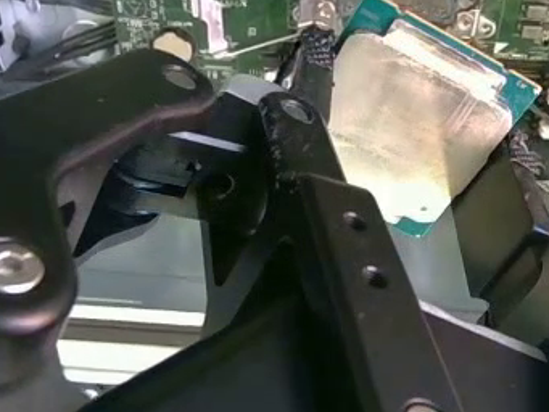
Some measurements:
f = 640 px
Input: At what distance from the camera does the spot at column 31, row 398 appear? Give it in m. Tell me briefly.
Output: The depth of the spot at column 31, row 398 is 0.07 m.
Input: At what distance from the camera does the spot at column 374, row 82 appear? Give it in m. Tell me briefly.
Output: The depth of the spot at column 374, row 82 is 0.13 m.
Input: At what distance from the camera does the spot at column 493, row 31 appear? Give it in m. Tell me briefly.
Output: The depth of the spot at column 493, row 31 is 0.31 m.
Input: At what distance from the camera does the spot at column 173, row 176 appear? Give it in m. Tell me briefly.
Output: The depth of the spot at column 173, row 176 is 0.11 m.
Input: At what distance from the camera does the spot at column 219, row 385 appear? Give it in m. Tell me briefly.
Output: The depth of the spot at column 219, row 385 is 0.07 m.
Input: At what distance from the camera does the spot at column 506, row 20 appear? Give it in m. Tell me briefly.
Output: The depth of the spot at column 506, row 20 is 0.30 m.
